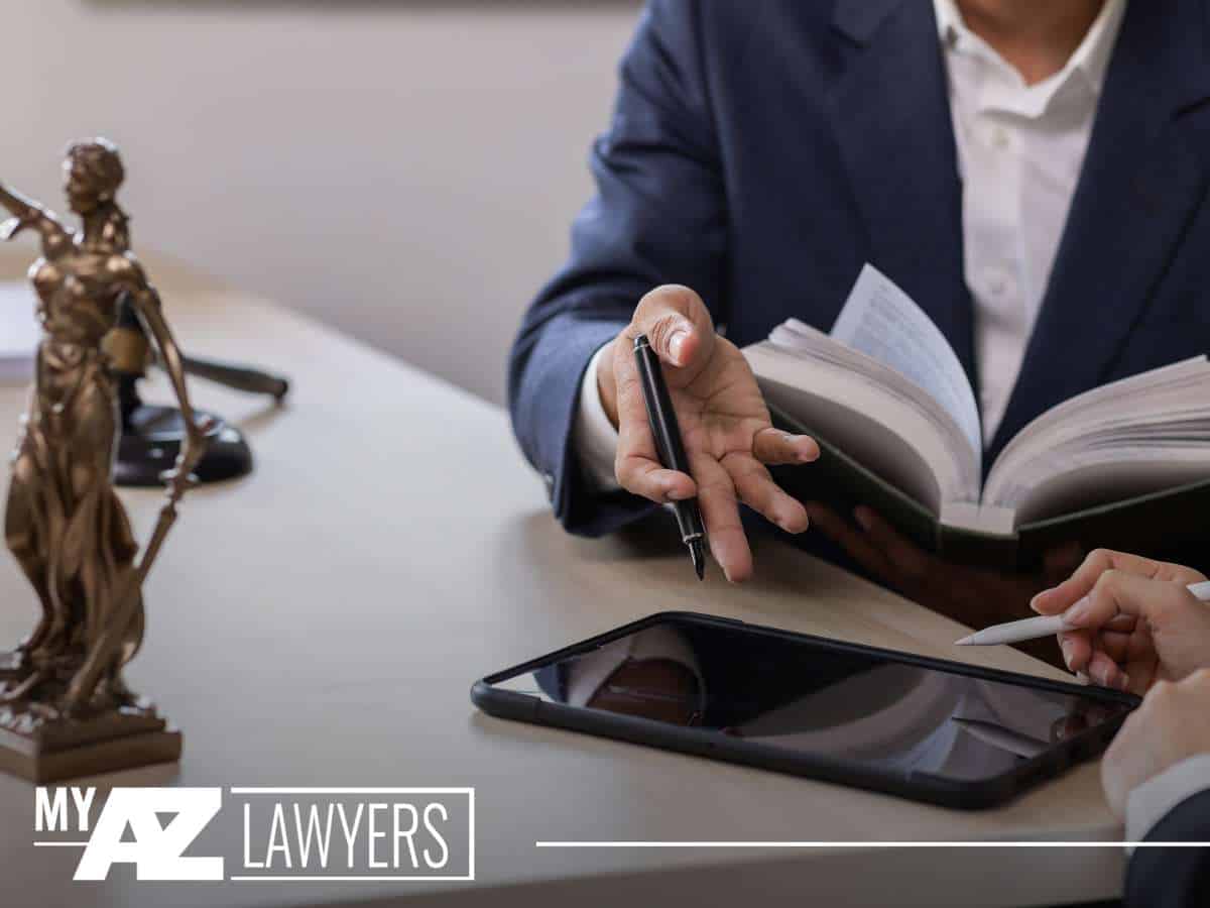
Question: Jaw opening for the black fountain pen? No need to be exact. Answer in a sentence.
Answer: To grasp the black fountain pen, the gripper must open about 13 millimeters.

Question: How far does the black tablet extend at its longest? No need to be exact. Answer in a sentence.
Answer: Taking its longest dimension, the black tablet measures about 270 millimeters.

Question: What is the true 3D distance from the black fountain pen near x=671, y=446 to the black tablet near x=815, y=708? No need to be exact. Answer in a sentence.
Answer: distance from the black fountain pen near x=671, y=446 to the black tablet near x=815, y=708 is roughly 196 millimeters

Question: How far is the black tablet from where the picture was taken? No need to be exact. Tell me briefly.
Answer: The scene depth at the black tablet is 1028 millimeters.

